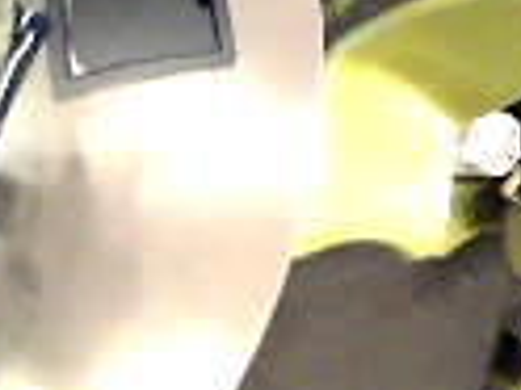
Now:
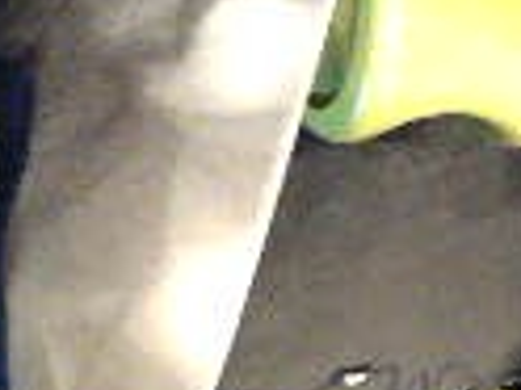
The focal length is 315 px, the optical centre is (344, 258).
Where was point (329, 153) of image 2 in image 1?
hidden
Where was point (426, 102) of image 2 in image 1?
[339, 236]
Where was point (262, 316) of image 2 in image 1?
out of view
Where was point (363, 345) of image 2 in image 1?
out of view
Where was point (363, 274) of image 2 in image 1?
[291, 363]
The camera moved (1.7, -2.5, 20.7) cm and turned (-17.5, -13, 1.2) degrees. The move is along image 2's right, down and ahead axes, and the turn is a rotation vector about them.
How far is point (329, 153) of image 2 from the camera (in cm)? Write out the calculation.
In image 1: hidden, so can't triangulate
Depth by eye ≈ 84.7 cm
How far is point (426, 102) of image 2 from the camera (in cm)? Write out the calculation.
In image 1: (339, 236)
Lens distortion: too large to triangulate
Depth by eye ≈ 43.9 cm
